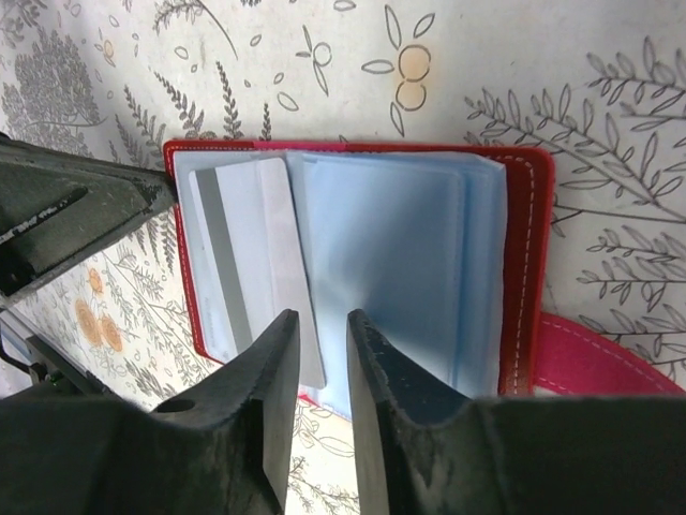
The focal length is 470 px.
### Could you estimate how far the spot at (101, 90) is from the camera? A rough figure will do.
Depth: 23 cm.

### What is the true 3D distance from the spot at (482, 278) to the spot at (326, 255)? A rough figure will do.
5 cm or so.

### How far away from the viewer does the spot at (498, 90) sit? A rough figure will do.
Roughly 11 cm from the viewpoint.

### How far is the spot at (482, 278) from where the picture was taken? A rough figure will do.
12 cm from the camera.

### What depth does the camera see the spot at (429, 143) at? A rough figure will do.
It's 13 cm away.

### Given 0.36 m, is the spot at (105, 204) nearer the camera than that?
yep

